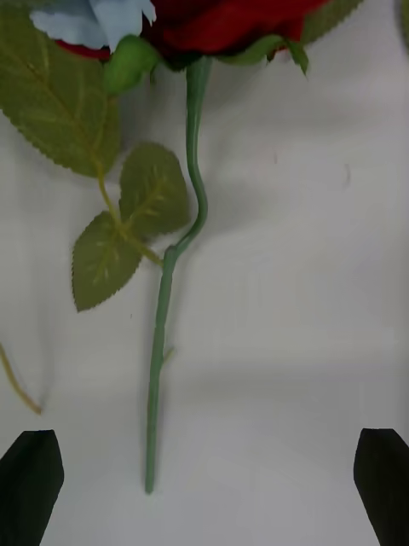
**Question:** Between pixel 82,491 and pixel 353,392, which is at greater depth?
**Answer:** pixel 82,491

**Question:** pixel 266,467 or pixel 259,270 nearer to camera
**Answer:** pixel 259,270

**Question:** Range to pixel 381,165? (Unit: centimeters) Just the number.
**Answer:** 14.8

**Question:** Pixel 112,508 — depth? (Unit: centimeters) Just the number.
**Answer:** 23.1

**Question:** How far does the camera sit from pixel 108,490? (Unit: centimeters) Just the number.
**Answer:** 22.5

